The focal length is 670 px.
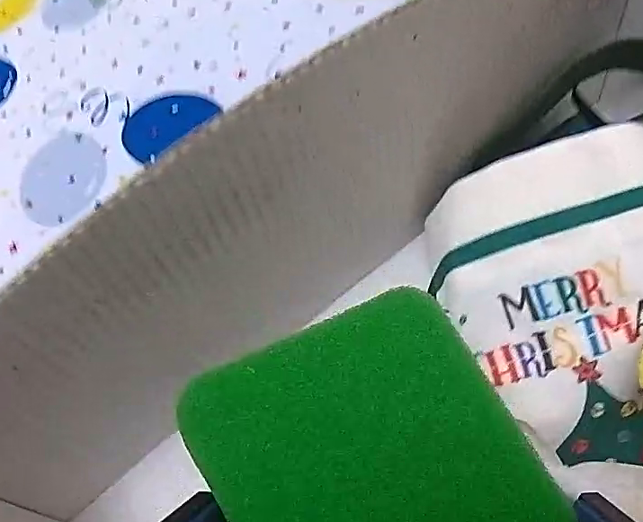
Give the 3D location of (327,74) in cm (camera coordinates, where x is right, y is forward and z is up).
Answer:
(0.1, 16.1, 4.6)

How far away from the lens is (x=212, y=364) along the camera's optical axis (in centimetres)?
21.2

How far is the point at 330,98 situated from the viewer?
6.57 inches

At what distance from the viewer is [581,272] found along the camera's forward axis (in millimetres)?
191

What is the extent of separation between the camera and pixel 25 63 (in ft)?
1.099

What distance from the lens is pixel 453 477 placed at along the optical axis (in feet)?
0.412

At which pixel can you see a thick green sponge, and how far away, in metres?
(378, 507), 0.123 metres

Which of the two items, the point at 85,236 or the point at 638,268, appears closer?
the point at 85,236

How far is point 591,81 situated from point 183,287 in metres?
0.168

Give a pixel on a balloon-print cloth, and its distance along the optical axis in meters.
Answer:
(63, 40), 0.339 meters

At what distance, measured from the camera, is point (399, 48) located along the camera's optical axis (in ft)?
0.561

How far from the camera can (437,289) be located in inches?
8.35

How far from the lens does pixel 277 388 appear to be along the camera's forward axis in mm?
135

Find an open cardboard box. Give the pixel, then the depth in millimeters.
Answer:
(262, 175), 169 millimeters

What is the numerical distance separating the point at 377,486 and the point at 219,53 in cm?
24.6

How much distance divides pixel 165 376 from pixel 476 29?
5.41 inches

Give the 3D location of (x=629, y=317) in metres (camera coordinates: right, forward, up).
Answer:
(0.091, 0.185, -0.015)

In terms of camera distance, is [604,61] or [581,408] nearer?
[581,408]

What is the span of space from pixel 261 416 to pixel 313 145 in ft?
0.246

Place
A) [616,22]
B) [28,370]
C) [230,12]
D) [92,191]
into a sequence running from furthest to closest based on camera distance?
[230,12]
[92,191]
[616,22]
[28,370]
